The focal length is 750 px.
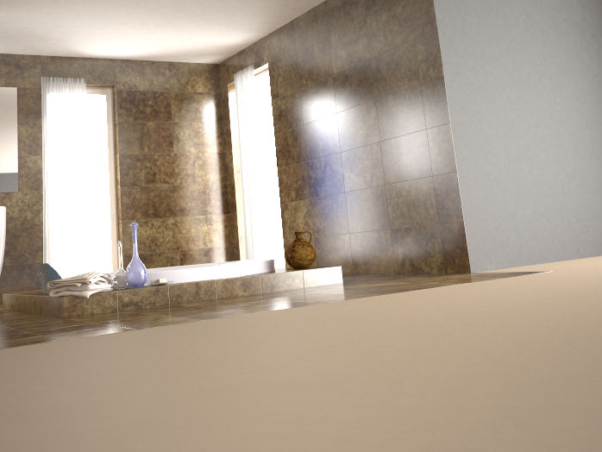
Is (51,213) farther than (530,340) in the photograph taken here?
Yes

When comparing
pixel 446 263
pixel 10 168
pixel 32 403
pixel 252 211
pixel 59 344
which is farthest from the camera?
pixel 252 211

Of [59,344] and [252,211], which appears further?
[252,211]

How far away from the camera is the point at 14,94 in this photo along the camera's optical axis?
24.7 ft

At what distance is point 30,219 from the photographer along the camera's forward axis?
7574 millimetres

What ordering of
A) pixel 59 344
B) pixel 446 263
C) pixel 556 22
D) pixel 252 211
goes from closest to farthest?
pixel 59 344, pixel 446 263, pixel 556 22, pixel 252 211

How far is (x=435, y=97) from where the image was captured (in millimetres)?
5550

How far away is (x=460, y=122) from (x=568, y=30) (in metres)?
1.60

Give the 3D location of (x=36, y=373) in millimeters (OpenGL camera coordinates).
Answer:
(-789, -428, -2338)

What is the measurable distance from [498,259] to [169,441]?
4.53 meters

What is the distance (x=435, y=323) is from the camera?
2.67 metres

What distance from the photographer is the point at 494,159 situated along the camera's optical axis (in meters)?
5.63

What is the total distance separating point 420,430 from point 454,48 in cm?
466

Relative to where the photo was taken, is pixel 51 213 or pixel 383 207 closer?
pixel 383 207

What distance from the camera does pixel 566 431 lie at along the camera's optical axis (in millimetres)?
1186

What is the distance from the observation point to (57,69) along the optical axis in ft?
25.5

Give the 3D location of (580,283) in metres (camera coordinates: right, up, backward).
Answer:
(1.35, -0.26, -3.74)

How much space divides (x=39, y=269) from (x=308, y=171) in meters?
2.70

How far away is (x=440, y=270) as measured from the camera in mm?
5685

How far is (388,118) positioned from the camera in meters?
6.05

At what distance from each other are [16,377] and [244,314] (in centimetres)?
152

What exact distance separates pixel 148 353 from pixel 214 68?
6.57 metres

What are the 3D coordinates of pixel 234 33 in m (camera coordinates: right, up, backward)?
(-0.69, 1.98, -7.51)
